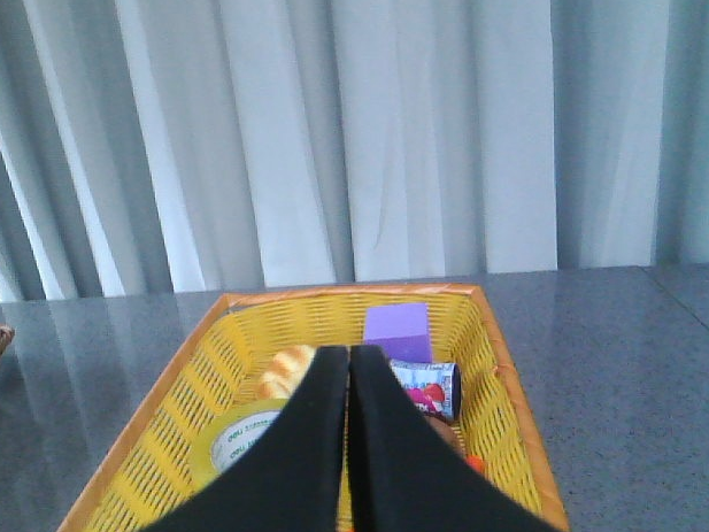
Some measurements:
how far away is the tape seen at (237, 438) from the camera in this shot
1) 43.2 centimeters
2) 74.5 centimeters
1)
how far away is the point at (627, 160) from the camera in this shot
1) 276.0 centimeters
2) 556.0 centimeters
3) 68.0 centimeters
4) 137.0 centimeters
3)
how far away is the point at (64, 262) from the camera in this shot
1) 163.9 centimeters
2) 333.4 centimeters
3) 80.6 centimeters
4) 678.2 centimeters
3)
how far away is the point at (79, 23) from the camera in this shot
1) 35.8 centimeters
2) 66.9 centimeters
2)
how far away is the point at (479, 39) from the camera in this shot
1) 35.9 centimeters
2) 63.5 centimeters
2)
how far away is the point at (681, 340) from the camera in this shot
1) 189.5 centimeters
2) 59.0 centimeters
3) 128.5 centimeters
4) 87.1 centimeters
2)
